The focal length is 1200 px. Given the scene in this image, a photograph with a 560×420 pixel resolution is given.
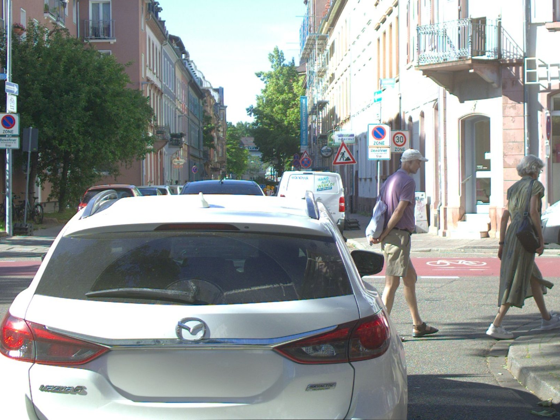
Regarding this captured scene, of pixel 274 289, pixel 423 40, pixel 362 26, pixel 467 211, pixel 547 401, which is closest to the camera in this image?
pixel 274 289

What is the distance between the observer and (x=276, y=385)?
14.4 ft

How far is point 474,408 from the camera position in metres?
8.23

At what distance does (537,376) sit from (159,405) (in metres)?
5.01

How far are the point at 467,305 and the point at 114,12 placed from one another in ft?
186

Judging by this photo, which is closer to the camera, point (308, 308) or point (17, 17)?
point (308, 308)

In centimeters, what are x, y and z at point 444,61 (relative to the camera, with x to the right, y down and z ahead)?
(402, -362, 2929)

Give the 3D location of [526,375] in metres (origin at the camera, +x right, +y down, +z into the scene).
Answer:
(1.90, 1.27, 9.23)

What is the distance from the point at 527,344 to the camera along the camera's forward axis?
10.8 metres

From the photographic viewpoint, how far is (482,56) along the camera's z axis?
91.8 feet

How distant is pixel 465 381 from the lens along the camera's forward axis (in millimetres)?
9259

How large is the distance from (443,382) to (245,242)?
183 inches

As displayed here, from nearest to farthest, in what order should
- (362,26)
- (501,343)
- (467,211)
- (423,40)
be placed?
(501,343) → (467,211) → (423,40) → (362,26)

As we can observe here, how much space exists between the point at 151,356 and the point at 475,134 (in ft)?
85.4

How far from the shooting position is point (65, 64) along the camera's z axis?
1708 inches

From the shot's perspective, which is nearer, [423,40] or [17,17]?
[423,40]

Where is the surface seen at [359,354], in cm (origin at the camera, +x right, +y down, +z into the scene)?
(31, 56, 471)

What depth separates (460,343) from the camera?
11148 millimetres

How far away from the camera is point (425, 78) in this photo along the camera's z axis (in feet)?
120

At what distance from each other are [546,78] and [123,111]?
18.1 meters

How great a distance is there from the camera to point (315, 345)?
451cm

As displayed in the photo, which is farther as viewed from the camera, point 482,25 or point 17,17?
point 17,17

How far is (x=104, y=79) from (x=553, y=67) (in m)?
19.3
